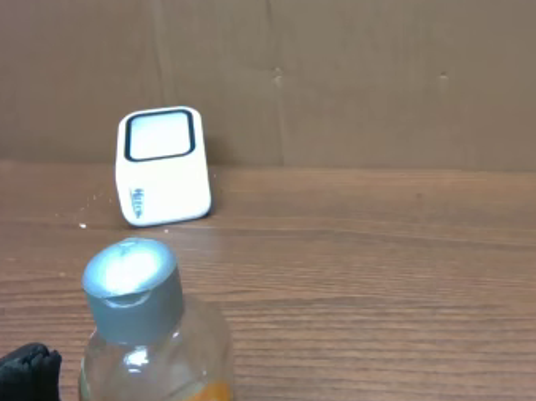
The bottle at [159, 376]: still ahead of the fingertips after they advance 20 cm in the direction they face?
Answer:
no
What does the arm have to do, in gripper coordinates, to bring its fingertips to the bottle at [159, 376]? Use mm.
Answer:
left 60 mm, down 64 mm and forward 63 mm
